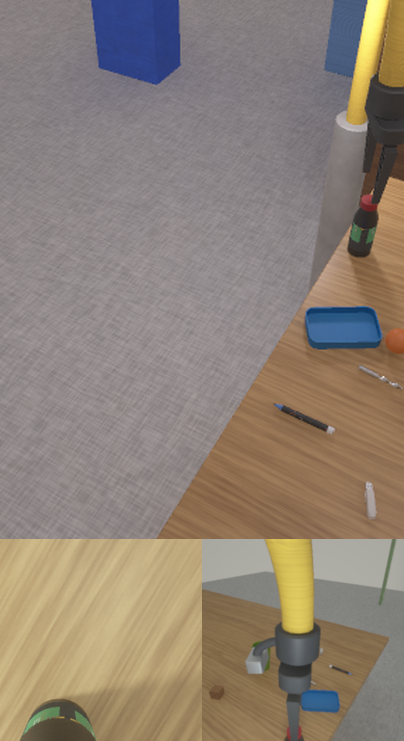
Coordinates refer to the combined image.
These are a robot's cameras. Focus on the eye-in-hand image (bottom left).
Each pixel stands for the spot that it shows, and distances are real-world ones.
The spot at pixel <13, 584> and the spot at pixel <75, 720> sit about 110 mm from each other.
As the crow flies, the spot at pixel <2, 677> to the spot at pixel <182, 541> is 148 mm.
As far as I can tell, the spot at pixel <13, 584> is 267 mm from the camera.
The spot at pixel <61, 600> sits 269 mm from the camera.
